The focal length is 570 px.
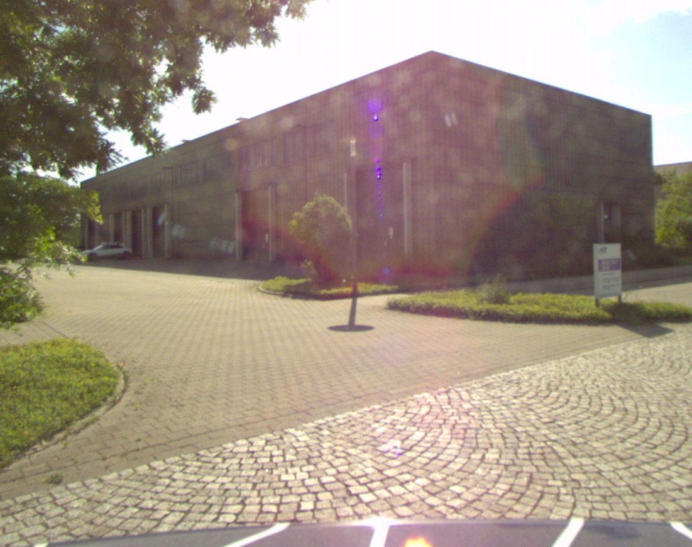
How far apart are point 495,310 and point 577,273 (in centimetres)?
1176

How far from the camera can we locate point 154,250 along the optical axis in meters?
57.5

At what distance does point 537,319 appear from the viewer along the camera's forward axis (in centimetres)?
995

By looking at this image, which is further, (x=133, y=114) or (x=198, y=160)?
(x=198, y=160)

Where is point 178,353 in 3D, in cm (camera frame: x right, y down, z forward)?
(-235, 112, 849)

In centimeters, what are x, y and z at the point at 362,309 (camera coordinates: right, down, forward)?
(45, 78, 1313)

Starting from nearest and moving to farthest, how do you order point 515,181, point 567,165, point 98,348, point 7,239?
1. point 7,239
2. point 98,348
3. point 515,181
4. point 567,165

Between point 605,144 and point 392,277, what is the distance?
23052 millimetres

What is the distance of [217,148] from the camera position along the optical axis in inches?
1793

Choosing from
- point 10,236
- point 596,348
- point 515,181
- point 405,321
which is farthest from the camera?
point 515,181

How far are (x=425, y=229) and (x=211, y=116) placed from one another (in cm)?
2508

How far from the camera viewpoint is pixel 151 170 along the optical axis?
18.8 feet

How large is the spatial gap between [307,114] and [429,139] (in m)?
11.1

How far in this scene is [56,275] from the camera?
6.74 metres

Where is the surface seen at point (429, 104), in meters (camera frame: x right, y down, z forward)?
(4.09, -8.12, 26.57)

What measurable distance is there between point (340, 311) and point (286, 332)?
2.83 m

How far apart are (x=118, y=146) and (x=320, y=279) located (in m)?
13.7

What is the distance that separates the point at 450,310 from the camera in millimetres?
11055

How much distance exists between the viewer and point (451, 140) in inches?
1065

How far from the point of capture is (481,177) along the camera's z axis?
93.5ft

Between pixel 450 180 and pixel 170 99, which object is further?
pixel 450 180

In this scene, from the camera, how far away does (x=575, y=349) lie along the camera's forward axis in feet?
26.6

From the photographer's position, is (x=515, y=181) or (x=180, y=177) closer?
(x=515, y=181)
